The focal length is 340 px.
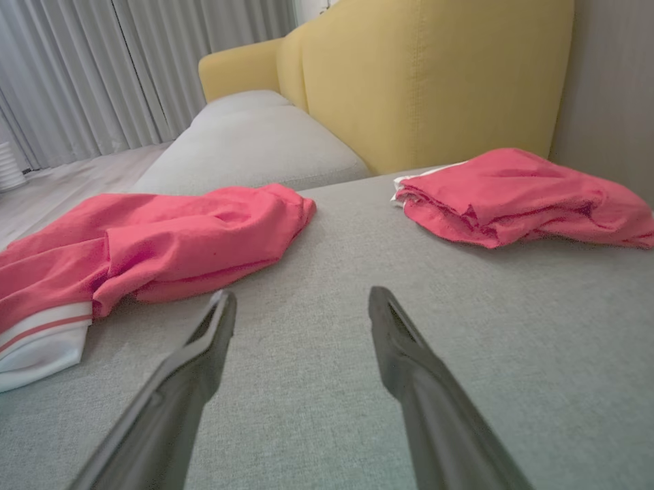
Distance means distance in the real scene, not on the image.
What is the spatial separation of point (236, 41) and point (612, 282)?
3.784 m

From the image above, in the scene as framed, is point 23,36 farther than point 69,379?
Yes

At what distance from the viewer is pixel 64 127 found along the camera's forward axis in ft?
10.438

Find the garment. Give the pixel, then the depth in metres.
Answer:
[167, 239], 0.233 metres

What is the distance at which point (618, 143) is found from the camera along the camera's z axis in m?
0.598

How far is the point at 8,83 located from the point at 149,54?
1.364 meters

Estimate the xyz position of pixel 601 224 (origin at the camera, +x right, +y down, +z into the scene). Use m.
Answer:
(0.206, -0.015, 0.267)

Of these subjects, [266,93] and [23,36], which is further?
[23,36]

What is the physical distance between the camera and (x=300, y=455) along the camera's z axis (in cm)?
16.4

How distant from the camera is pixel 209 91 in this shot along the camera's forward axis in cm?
282.8

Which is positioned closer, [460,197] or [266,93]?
[460,197]

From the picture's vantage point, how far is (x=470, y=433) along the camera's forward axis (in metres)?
0.061

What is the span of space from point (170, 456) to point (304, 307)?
19.2cm

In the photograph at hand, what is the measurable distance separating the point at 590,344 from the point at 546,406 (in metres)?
0.059

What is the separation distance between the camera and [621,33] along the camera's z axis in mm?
560

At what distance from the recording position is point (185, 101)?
3.383 m

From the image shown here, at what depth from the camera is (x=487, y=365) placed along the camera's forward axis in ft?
0.658

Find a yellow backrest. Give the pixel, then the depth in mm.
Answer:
(439, 82), 598 mm

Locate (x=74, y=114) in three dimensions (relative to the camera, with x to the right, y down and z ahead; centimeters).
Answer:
(-249.6, -130.2, 316.4)
